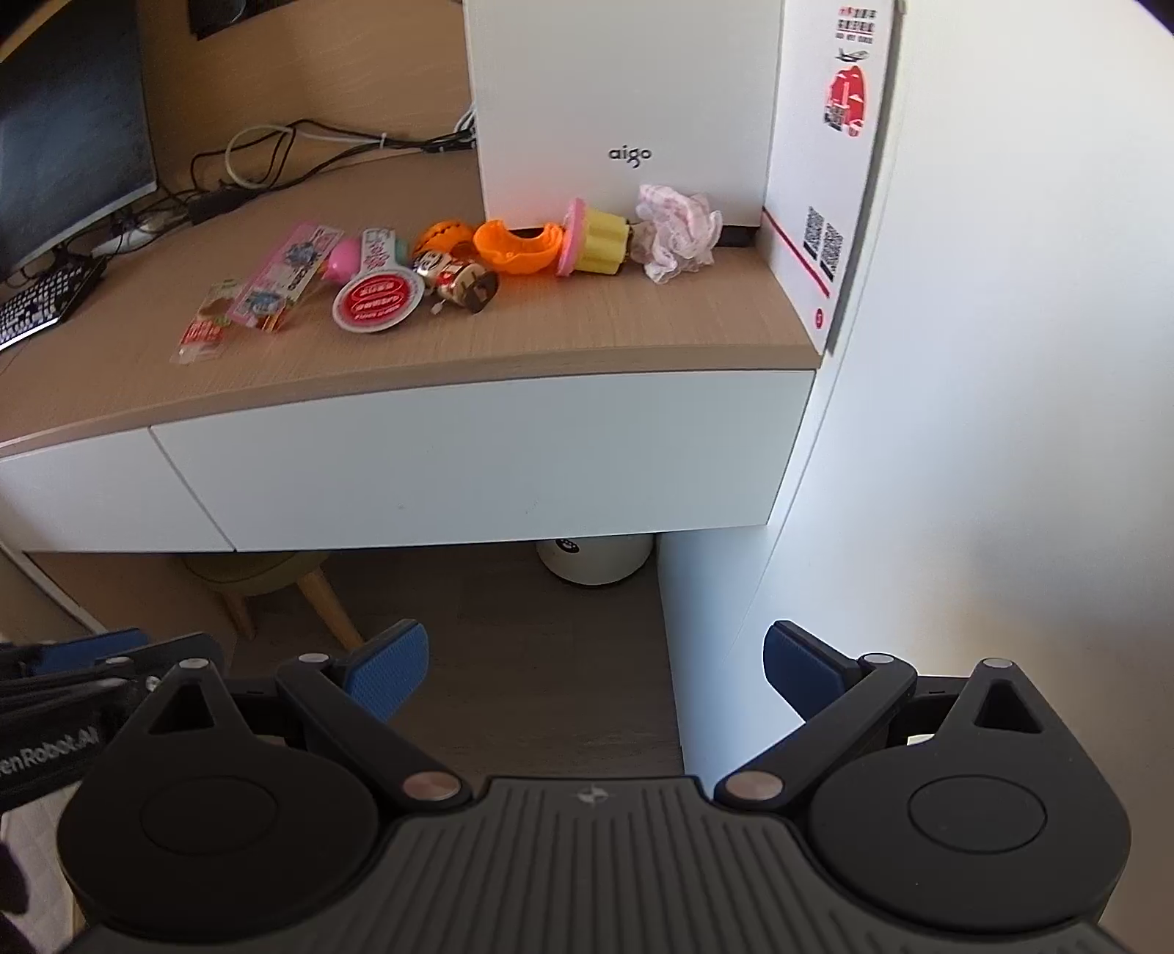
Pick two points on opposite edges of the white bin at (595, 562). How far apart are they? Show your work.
Real size ~ 20.8 cm
Opposite edges: (544, 565), (648, 559)
Size in the image = sqrt((648 - 544)**2 + (565 - 559)**2) = 104 px
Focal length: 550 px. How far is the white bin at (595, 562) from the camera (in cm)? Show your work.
Depth = focal length * real size / size in the image = 550 * 20.8 / 104 = 110.0 cm
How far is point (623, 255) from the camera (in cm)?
34.1
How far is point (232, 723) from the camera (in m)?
0.060
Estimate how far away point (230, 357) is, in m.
0.325
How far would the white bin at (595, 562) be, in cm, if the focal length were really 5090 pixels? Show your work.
Depth = focal length * real size / size in the image = 5090 * 20.8 / 104 = 1018.0 cm
